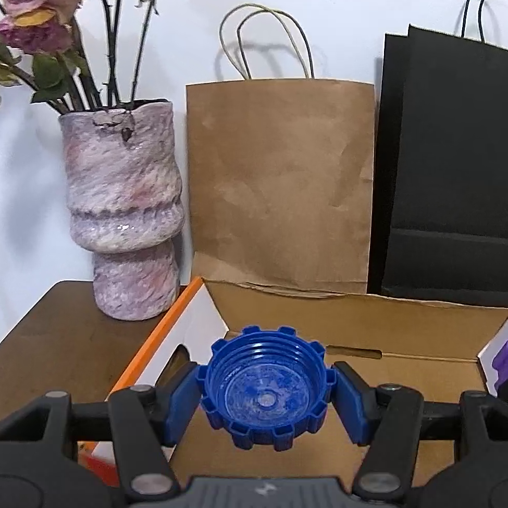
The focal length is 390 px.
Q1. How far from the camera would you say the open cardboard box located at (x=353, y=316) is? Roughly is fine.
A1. around 37 cm

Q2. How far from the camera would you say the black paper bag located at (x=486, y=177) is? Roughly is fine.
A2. around 33 cm

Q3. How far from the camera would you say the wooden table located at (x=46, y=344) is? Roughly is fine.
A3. around 38 cm

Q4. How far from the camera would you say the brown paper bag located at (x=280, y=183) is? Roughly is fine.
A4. around 39 cm

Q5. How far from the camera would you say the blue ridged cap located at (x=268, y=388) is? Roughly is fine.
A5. around 14 cm

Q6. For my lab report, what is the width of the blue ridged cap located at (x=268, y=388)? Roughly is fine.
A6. around 5 cm

